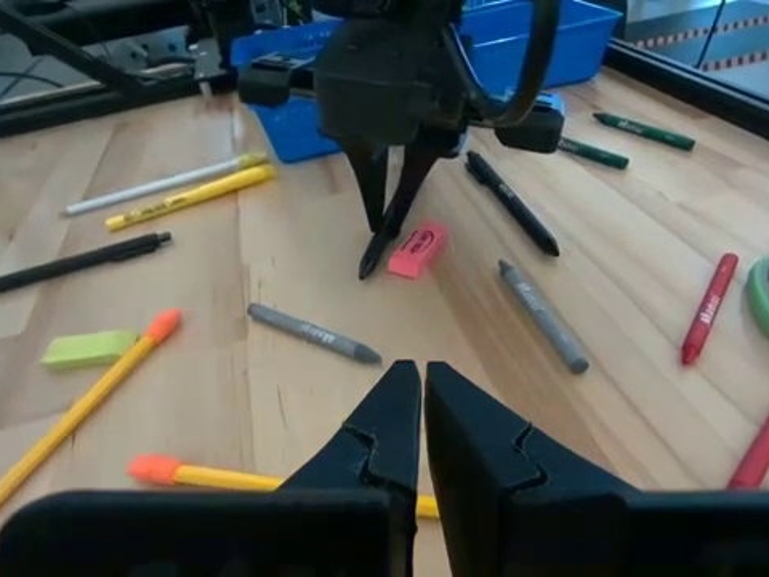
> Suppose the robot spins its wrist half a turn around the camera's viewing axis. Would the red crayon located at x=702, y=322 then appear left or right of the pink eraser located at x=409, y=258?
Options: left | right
left
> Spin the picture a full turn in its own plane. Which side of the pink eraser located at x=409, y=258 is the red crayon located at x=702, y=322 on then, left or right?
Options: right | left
right
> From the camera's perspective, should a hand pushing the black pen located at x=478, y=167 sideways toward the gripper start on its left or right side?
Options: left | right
right
